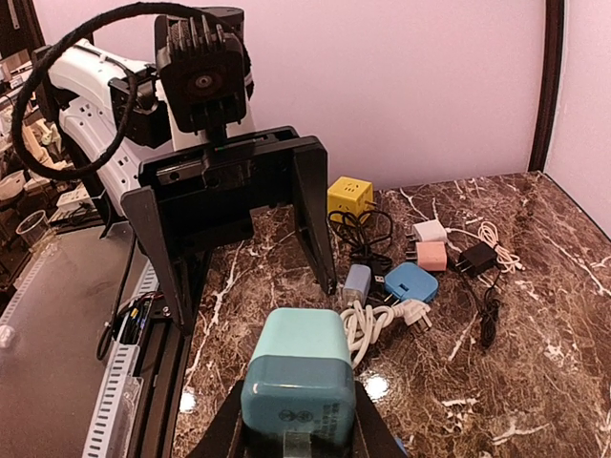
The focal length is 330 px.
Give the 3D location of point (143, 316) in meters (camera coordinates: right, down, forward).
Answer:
(-0.235, 0.133, 0.455)

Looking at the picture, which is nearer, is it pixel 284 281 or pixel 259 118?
pixel 284 281

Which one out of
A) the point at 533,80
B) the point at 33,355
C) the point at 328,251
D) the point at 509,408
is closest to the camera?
the point at 328,251

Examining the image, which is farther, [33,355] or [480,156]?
[480,156]

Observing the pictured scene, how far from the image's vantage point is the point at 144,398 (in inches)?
13.58

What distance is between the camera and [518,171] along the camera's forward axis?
64.6 cm

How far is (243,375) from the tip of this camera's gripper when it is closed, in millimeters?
301

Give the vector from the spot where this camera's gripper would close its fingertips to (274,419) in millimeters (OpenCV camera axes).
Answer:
(-5, -8, -27)

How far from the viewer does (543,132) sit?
0.558 meters

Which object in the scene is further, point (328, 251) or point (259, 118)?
point (259, 118)

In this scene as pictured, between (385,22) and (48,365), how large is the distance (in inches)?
31.47

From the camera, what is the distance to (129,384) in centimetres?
36.0

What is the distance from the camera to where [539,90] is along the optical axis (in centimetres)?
52.7

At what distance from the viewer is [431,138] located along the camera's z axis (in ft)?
1.966

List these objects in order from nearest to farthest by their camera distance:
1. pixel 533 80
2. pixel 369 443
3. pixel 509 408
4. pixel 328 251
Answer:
pixel 369 443
pixel 328 251
pixel 509 408
pixel 533 80

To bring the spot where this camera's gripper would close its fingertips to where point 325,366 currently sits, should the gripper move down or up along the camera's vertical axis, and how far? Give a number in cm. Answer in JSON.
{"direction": "up", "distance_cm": 1.9}

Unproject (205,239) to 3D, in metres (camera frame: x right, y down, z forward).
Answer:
(-0.060, 0.007, 0.210)

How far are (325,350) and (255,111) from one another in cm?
54.4

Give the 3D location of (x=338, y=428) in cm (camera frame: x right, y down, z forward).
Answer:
(1.0, 4.7, 6.7)

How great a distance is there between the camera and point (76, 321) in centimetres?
46.1

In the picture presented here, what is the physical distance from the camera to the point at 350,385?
69 millimetres

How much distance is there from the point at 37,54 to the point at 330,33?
1.472ft

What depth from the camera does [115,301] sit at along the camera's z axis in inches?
18.68

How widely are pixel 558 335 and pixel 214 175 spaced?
1.414 ft

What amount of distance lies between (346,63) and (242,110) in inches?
17.52

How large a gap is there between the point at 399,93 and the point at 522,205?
0.311m

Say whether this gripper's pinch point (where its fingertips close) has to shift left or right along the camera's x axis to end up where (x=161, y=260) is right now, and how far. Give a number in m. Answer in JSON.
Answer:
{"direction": "left", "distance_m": 0.066}
